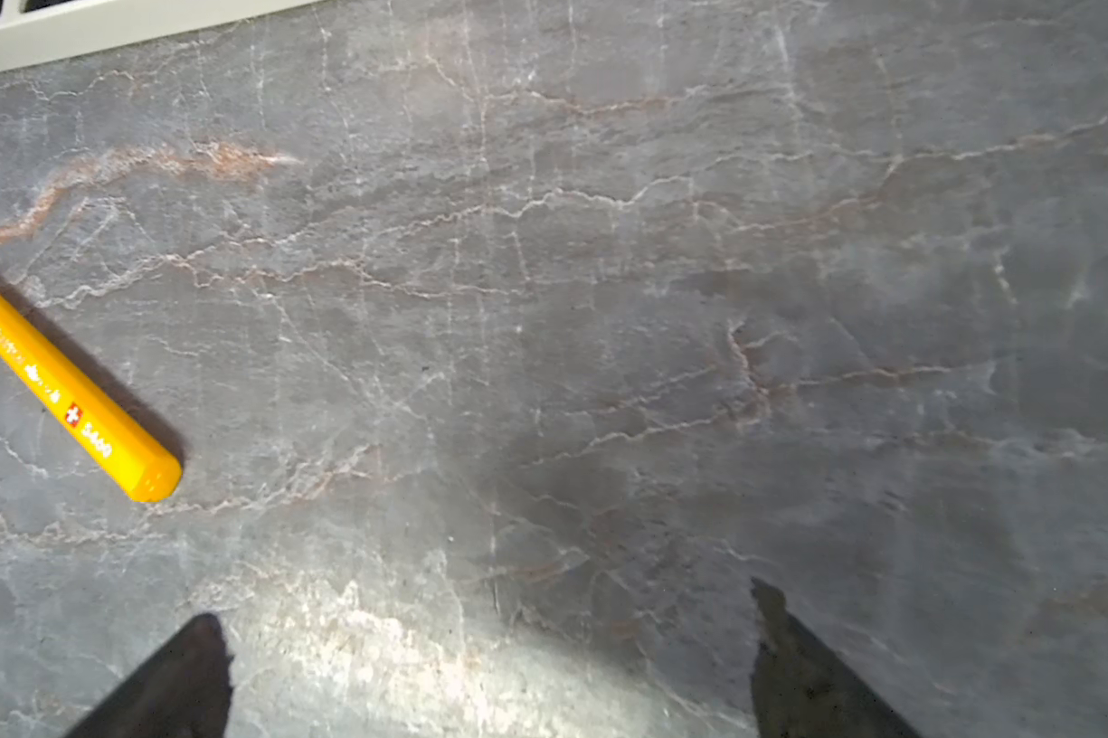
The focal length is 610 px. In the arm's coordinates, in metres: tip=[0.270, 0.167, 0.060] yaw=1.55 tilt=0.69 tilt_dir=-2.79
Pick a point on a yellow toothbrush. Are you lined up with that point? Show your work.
Yellow toothbrush: pixel (116, 441)
Where the gripper would land, going straight down: (551, 578)
Offset right in the picture ≈ -0.122 m
Offset up in the picture ≈ 0.027 m
Picture right, in the arm's axes = (cos(yaw), sin(yaw)) = (cos(1.55), sin(1.55)) = (0.021, 1.000)
Picture up, in the arm's axes = (-sin(yaw), cos(yaw)) = (-1.000, 0.021)
Move = offset right · picture right + offset up · picture up = -0.122 · (0.021, 1.000) + 0.027 · (-1.000, 0.021) = (-0.030, -0.121) m
New position = tip + move = (0.270, 0.167) + (-0.030, -0.121) = (0.240, 0.046) m
Distance to move = √((-0.030)² + (-0.121)²) = 0.125 m
Lined up (within 0.02 m)? 0.125 ≥ 0.02, so no
